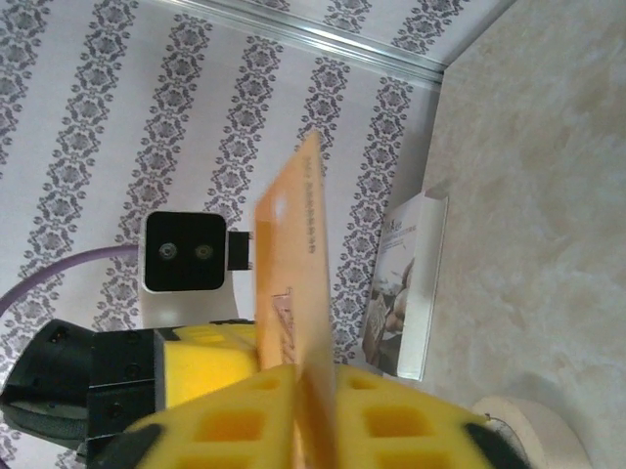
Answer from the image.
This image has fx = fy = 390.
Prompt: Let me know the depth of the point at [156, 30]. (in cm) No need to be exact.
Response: Approximately 69 centimeters

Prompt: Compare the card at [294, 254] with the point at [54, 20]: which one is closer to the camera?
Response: The card at [294, 254]

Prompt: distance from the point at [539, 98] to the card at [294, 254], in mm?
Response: Approximately 434 millimeters

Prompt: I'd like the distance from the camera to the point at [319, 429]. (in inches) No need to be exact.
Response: Approximately 3 inches

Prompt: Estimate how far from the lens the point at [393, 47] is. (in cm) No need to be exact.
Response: Approximately 73 centimeters

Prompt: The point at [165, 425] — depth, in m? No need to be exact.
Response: Approximately 0.06 meters

